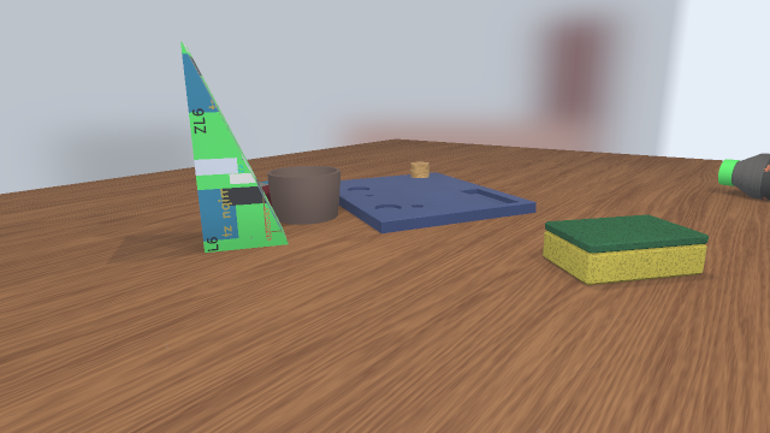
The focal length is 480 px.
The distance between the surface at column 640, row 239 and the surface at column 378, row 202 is 25.2 cm.
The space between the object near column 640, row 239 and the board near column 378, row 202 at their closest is 10.8 cm.
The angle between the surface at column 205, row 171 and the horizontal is 90 deg.
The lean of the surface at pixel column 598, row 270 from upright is 0 deg.
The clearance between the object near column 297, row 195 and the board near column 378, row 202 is 1.2 cm.
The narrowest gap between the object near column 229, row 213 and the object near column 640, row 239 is 20.0 cm.
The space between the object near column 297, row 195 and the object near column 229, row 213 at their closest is 1.0 cm.
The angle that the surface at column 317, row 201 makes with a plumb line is 6 deg.
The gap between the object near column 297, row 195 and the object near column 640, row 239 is 20.0 cm.
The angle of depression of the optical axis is 15 deg.
